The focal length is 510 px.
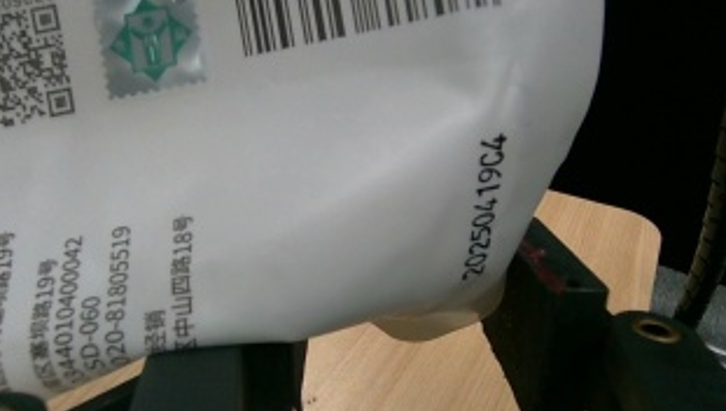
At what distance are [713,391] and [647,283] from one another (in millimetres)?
253

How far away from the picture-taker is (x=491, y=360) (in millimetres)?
236

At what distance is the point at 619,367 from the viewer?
0.066 m

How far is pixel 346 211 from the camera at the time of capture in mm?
58

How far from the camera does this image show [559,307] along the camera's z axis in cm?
7.0

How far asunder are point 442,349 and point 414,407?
0.036m

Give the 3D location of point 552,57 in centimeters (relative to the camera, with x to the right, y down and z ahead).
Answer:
(2.2, -1.7, 6.0)

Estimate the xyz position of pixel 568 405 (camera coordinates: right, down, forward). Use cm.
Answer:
(3.1, 3.1, 7.7)

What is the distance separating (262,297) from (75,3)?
41 millimetres

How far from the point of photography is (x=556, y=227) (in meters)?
0.324

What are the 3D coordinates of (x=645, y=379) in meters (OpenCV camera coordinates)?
(0.033, 0.020, 0.060)

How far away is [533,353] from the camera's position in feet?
0.251

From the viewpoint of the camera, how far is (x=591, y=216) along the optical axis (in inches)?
13.24

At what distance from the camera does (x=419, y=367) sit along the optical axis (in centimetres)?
23.2

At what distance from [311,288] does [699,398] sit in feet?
0.149

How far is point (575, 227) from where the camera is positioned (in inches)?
12.78
